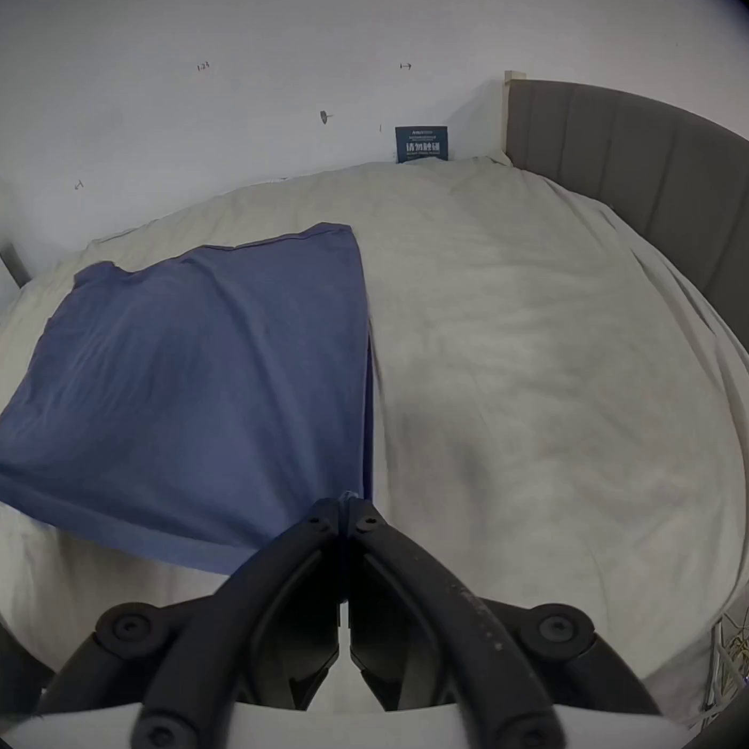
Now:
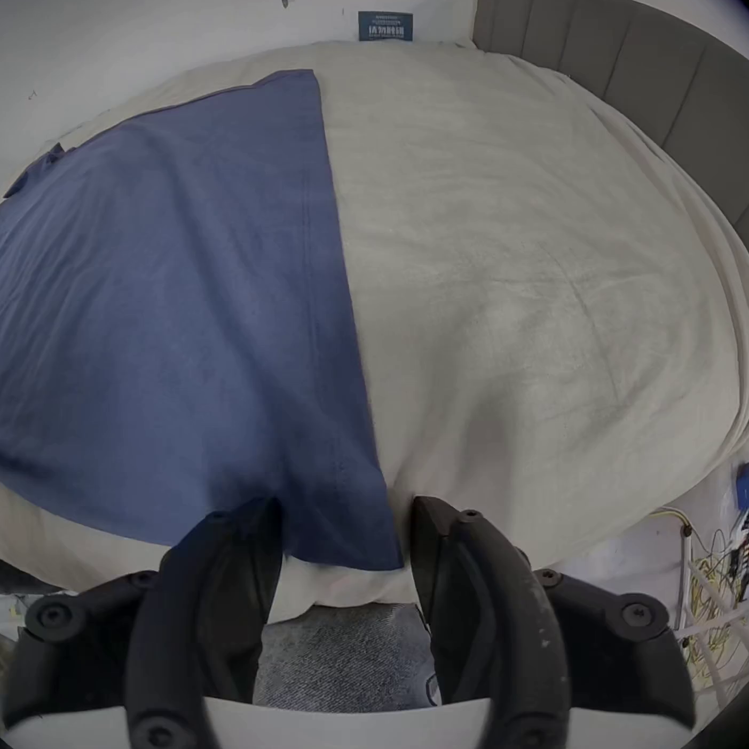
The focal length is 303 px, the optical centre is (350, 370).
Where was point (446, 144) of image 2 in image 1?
[515, 413]
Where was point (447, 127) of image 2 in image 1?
[516, 377]
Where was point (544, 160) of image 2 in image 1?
[602, 405]
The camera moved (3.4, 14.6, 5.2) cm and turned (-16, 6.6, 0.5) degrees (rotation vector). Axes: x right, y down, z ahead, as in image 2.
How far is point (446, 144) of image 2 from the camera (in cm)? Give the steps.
Same point in image 1: (515, 413)
Lens distortion: too large to triangulate
Depth by eye ≈ 18.7 cm
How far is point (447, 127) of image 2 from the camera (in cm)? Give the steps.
Same point in image 1: (516, 377)
Lens distortion: too large to triangulate
Depth by eye ≈ 19.9 cm
